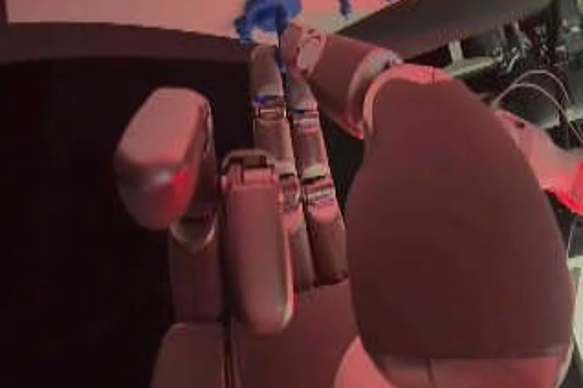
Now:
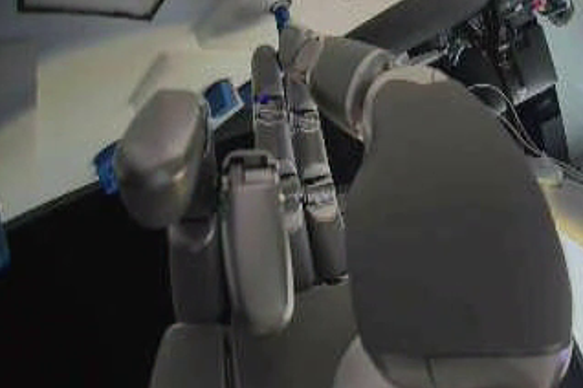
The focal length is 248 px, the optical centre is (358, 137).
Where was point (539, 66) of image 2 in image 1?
out of view
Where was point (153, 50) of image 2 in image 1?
out of view
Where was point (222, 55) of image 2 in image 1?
out of view
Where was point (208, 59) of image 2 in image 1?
out of view
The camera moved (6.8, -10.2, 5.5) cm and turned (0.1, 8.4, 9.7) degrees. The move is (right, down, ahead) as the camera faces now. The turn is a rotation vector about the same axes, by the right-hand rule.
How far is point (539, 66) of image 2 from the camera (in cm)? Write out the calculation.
Match in image 1: out of view, so can't triangulate
Depth by eye ~ 123.6 cm
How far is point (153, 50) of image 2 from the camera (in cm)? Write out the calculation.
Match in image 1: out of view, so can't triangulate
Depth by eye ~ 9.2 cm
